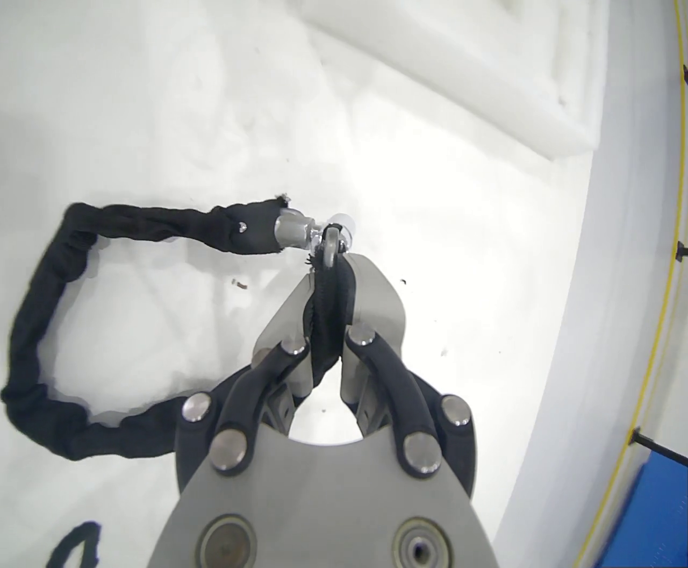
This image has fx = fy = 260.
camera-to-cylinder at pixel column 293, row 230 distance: 12 cm.
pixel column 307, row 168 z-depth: 20 cm.
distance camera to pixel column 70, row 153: 15 cm.
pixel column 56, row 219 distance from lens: 15 cm.
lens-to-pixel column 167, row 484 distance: 19 cm.
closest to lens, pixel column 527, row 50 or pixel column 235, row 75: Pixel column 235, row 75.
